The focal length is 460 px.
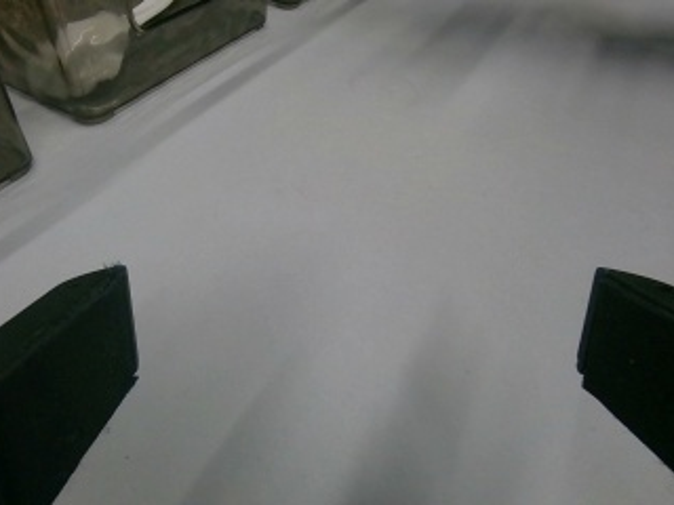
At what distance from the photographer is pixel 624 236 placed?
0.211 m

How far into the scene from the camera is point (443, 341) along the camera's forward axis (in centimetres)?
16.0

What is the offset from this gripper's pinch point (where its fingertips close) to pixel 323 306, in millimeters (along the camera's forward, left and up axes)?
(48, 9, -11)

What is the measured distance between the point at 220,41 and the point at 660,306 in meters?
0.252

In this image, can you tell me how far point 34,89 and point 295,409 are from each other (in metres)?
0.188

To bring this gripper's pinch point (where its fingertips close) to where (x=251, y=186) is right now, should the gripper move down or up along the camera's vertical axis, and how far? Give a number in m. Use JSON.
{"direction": "up", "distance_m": 0.036}

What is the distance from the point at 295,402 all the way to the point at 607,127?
247 millimetres

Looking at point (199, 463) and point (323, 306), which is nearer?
point (199, 463)

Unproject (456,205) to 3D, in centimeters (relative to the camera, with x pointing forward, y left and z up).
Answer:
(20.8, -5.3, 2.1)

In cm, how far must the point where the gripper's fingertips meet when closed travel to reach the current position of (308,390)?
4.7

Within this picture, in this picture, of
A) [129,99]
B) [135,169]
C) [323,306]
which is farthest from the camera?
[129,99]

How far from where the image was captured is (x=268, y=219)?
0.607ft

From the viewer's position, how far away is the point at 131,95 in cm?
21.5

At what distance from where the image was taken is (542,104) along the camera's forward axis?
27.9 cm

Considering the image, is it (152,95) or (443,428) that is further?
(152,95)

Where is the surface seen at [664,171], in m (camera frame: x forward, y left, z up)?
(0.250, -0.174, 0.043)

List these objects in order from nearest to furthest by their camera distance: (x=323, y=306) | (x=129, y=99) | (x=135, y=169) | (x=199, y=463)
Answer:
(x=199, y=463)
(x=323, y=306)
(x=135, y=169)
(x=129, y=99)

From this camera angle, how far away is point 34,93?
20.4cm

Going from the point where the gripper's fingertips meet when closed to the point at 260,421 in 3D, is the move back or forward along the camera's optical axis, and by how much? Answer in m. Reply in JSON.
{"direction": "forward", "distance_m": 0.019}

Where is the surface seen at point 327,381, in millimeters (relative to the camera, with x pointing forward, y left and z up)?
(144, 3, -41)

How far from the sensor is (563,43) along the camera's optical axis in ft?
1.124

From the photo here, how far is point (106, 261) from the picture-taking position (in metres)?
0.160

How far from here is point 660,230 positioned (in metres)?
0.218

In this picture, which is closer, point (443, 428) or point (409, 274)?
point (443, 428)

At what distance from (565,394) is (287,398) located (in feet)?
0.302

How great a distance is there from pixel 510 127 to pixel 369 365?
17.3 centimetres

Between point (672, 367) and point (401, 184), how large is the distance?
0.148 metres
